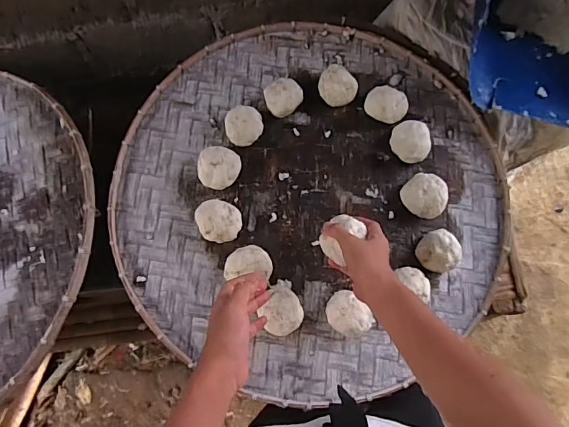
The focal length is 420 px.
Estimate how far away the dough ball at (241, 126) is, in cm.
81.6
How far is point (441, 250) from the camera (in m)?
0.723
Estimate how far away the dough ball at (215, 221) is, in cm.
75.9
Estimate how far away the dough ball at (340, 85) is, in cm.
83.7
